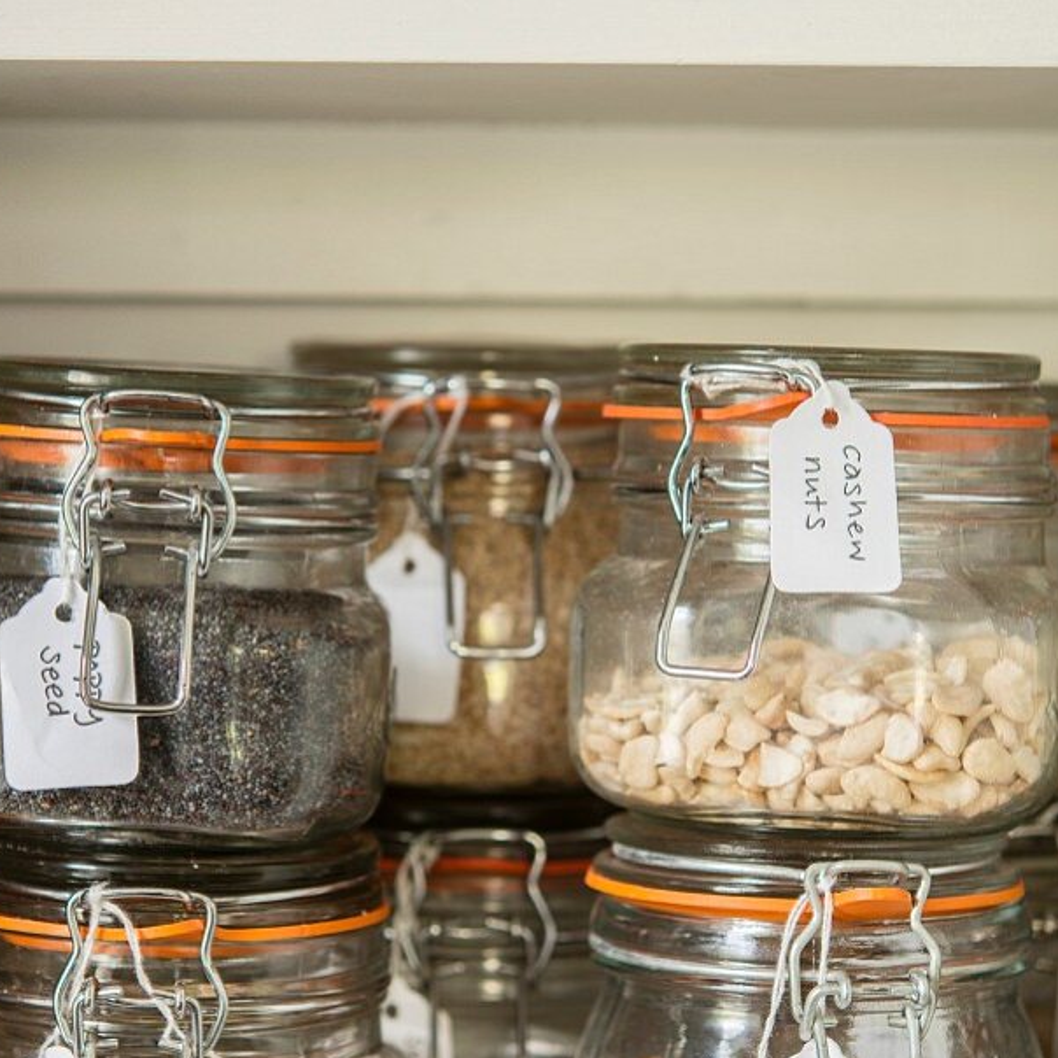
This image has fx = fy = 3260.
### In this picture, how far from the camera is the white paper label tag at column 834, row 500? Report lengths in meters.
0.682

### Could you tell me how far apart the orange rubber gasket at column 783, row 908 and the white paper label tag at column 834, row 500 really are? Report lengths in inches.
3.5

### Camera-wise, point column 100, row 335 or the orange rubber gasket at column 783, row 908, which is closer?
orange rubber gasket at column 783, row 908

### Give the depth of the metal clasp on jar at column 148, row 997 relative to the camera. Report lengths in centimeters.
69.1

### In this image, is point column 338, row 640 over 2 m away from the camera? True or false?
false

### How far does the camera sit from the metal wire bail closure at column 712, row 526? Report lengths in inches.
27.8

